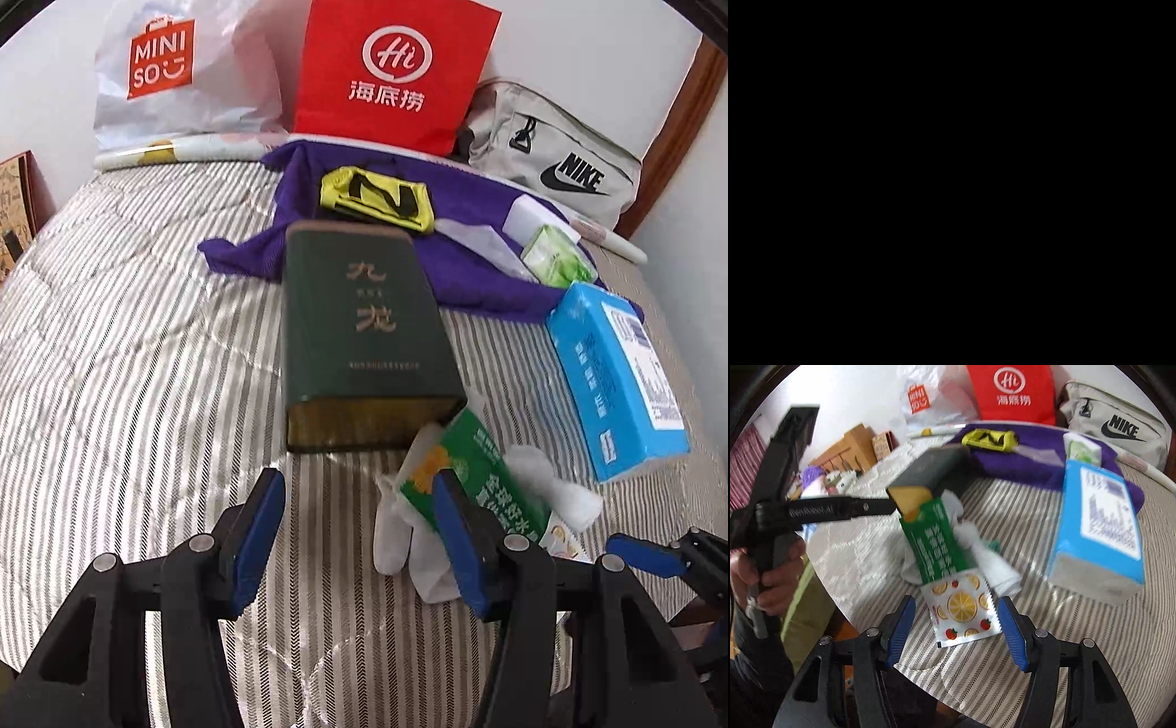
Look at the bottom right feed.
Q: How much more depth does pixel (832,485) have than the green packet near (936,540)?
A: Roughly 0.780 meters
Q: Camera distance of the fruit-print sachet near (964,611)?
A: Roughly 0.148 meters
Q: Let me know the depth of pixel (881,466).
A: Roughly 0.437 meters
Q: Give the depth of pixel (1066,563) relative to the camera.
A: Roughly 0.110 meters
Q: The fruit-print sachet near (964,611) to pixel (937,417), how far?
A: Roughly 0.541 meters
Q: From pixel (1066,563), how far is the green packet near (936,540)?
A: Roughly 0.124 meters
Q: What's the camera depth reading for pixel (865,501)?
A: Roughly 0.137 meters
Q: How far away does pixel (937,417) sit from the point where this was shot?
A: Roughly 0.400 meters
